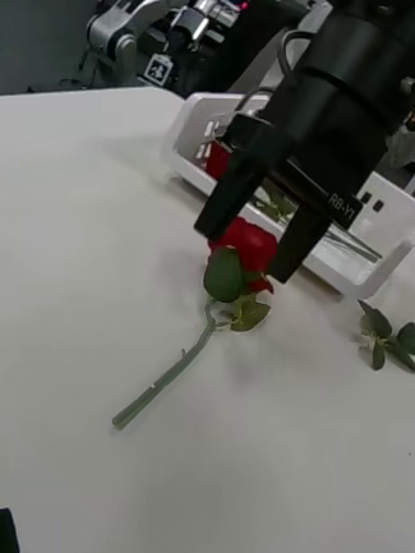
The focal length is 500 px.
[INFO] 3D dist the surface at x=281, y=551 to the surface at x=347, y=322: 340 mm
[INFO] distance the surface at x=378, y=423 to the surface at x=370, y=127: 305 mm
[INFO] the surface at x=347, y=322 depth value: 628 mm
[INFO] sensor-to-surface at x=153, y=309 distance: 490 mm
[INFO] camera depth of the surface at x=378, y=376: 562 mm
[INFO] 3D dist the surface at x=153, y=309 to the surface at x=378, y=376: 270 mm
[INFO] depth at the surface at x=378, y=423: 495 mm
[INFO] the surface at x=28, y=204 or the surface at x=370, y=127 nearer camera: the surface at x=370, y=127
